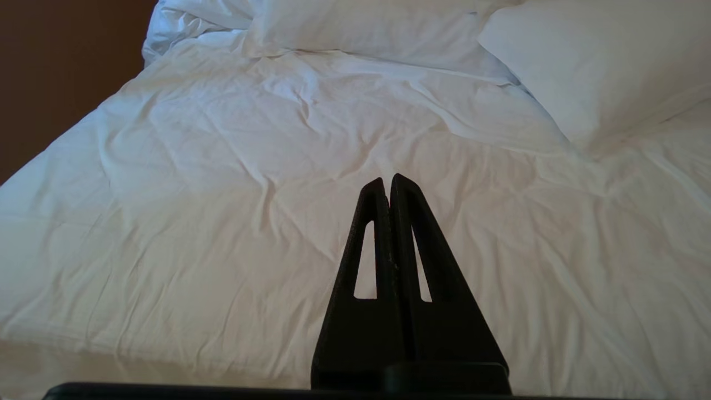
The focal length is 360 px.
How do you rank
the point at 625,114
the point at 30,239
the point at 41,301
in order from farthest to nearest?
the point at 625,114 > the point at 30,239 > the point at 41,301

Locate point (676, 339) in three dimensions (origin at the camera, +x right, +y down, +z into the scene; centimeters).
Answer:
(37.1, 15.2, 40.8)

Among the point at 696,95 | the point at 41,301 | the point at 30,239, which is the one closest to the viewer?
the point at 41,301

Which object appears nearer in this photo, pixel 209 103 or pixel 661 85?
pixel 661 85

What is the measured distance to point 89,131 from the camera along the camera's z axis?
29.73 inches

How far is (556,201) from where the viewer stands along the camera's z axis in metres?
0.56

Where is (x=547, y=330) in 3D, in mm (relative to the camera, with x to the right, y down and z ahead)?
(231, 147, 424)

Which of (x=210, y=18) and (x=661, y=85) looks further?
(x=210, y=18)

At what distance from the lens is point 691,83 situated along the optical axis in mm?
687

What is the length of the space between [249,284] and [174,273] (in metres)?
0.11

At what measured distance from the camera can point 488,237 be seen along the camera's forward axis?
51.8 centimetres

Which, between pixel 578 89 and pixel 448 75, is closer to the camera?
pixel 578 89

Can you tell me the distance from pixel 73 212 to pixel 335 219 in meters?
0.43

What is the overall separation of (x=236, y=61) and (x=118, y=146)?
420 millimetres

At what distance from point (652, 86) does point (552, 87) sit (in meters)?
0.17

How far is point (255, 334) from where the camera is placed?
0.44 meters

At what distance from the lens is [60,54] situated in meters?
1.58

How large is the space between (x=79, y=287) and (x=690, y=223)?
876mm

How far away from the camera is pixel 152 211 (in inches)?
22.92

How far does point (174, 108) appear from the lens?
81.8cm

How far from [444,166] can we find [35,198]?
0.70 meters

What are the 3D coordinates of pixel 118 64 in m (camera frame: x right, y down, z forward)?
(-1.230, -0.745, 1.887)

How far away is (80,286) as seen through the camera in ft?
1.63
